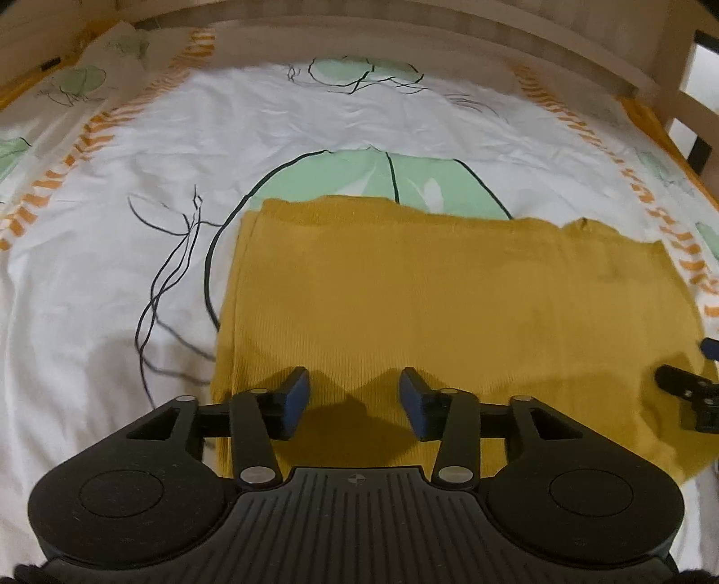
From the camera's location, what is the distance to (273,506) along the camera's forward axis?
51mm

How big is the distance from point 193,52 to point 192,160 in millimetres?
595

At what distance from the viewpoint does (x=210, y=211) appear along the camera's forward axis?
23.4cm

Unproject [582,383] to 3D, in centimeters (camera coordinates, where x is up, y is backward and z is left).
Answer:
(-4.7, -15.3, -12.8)

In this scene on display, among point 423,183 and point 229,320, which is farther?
point 423,183

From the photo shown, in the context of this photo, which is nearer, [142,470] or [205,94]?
[142,470]

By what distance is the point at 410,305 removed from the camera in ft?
0.609

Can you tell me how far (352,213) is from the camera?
239 millimetres

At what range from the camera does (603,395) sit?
0.148 metres

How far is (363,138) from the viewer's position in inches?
12.79

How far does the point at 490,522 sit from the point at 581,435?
1.53 inches

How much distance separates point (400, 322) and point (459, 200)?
0.480 ft

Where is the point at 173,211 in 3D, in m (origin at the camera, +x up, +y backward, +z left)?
(0.072, -0.234, 0.146)

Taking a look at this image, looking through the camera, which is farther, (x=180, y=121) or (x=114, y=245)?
(x=180, y=121)

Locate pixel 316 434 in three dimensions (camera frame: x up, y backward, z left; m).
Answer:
(-0.058, -0.136, 0.017)

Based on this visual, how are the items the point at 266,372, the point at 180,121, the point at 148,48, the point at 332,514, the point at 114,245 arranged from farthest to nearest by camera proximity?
the point at 148,48 → the point at 180,121 → the point at 114,245 → the point at 266,372 → the point at 332,514

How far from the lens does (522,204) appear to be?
26.1 centimetres

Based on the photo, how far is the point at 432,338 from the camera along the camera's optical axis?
170 mm

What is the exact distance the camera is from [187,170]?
0.274 m

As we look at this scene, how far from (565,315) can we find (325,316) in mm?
150

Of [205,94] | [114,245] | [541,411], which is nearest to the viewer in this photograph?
[541,411]

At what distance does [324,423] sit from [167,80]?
2.277 feet

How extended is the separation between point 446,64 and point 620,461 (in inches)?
31.48
